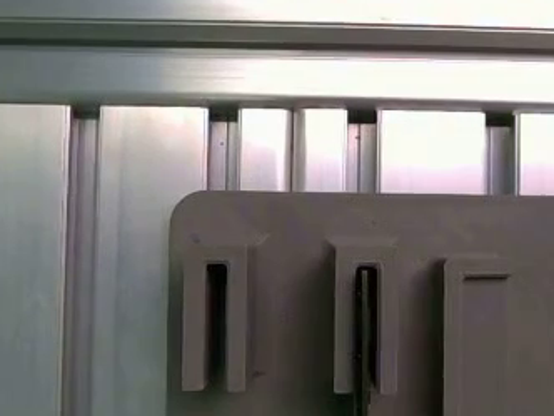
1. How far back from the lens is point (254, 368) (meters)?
Roughly 0.176 meters.
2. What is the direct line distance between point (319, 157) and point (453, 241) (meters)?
About 0.044 meters, straight-line.
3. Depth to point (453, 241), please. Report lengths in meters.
That's 0.178 meters.
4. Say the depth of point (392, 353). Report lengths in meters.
Looks like 0.156 meters.
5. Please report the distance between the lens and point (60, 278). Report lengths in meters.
Roughly 0.189 meters.
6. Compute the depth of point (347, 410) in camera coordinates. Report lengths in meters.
The camera is 0.177 meters from point (347, 410).
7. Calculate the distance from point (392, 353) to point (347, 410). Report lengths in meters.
My estimate is 0.030 meters.
